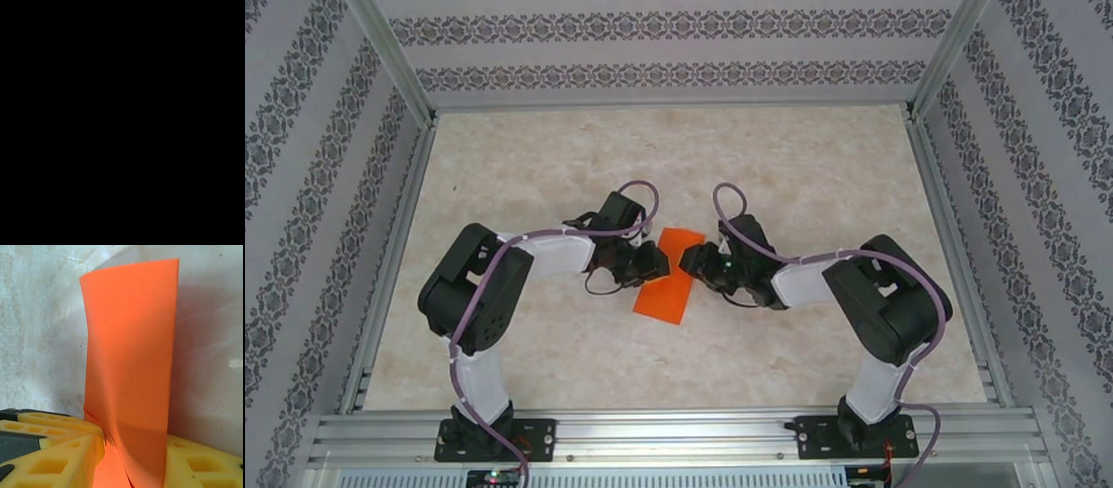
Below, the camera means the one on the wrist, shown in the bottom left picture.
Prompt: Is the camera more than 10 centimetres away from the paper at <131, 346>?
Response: Nope.

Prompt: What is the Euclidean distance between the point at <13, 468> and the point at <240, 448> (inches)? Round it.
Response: ~3 inches.

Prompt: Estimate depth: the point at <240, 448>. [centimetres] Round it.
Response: ~7 centimetres.

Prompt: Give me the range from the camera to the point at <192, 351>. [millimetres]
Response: ~84 millimetres.

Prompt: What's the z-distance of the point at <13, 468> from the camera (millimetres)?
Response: ~62 millimetres.

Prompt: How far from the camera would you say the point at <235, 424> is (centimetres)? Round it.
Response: ~7 centimetres.

